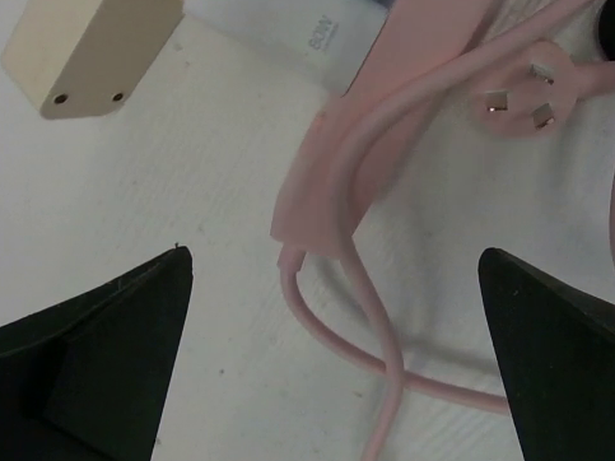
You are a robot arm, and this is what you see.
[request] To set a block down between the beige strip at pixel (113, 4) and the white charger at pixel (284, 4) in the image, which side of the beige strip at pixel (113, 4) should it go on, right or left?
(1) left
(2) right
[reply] 2
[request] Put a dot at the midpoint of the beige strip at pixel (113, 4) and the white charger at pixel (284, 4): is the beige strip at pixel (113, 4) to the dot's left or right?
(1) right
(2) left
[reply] 2
